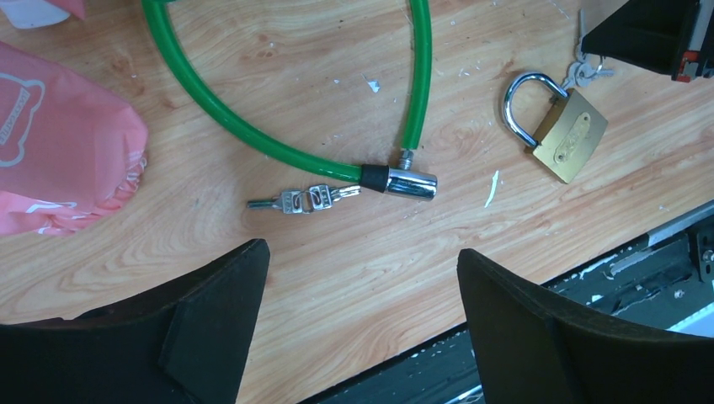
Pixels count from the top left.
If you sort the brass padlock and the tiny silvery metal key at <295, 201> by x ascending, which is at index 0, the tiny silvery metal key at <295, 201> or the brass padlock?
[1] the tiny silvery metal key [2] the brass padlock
[1]
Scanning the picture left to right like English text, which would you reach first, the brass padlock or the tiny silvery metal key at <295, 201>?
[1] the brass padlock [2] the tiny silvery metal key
[2]
